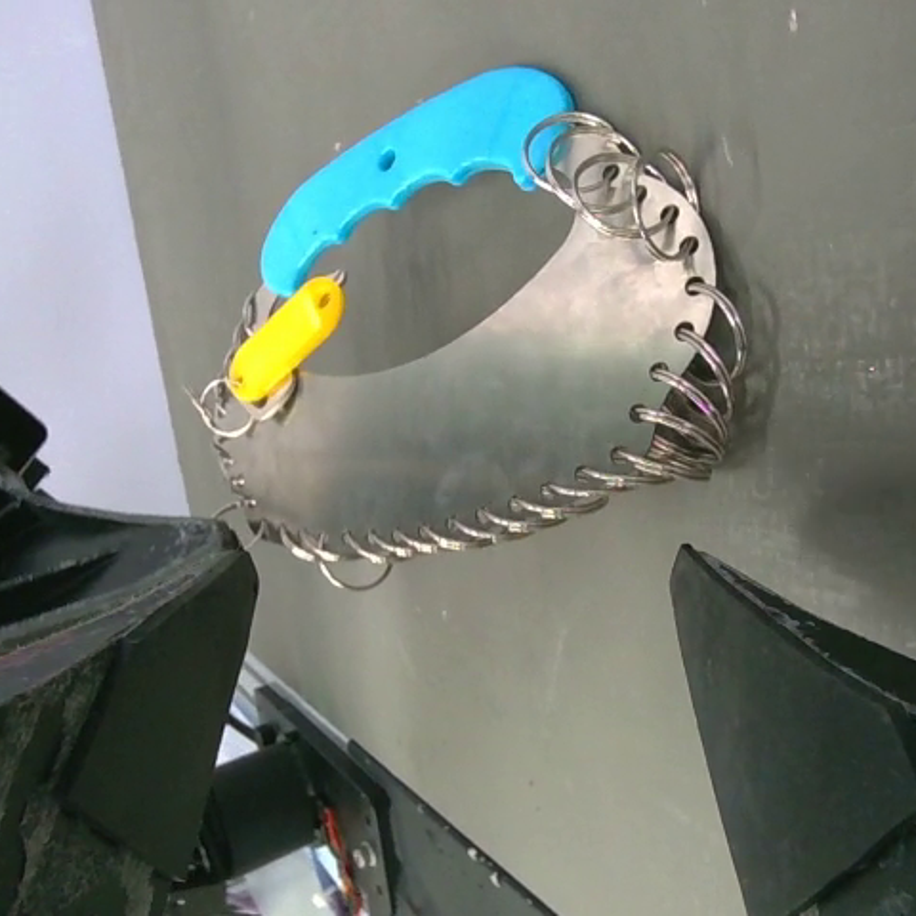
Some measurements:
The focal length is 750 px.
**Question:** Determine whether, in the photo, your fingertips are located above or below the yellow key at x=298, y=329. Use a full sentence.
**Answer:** The fingertips appear below the yellow key at x=298, y=329 in the photo.

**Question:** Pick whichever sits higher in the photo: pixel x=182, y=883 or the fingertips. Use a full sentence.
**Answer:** In the photo, the fingertips appear higher than pixel x=182, y=883.

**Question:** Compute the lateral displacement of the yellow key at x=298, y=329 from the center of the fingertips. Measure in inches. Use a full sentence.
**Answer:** The lateral shift required before the jaws line up with the yellow key at x=298, y=329 is 2.0 in to the left.

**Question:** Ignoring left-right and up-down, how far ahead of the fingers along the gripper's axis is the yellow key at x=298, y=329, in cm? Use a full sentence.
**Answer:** Along the gripper's pointing direction, the yellow key at x=298, y=329 lies ahead of the fingertips by 9.3 cm.

